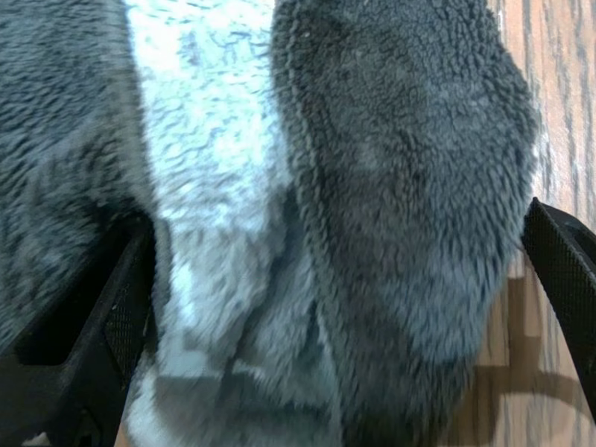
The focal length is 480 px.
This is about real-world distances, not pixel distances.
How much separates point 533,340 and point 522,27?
0.094 m

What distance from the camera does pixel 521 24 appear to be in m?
0.139

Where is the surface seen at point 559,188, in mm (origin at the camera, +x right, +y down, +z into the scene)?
(78, -11, 142)

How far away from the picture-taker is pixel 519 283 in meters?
0.144

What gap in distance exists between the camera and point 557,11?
13.8 cm

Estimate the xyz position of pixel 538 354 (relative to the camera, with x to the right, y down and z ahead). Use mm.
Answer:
(75, 41, 148)

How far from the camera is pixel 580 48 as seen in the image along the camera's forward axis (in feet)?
0.456

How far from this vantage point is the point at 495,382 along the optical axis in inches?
5.88

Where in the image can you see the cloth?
(281,193)

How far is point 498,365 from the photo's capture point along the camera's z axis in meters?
0.149

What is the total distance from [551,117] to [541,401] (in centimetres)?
8.9

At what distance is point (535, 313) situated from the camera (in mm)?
147

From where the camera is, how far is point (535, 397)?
0.490 ft
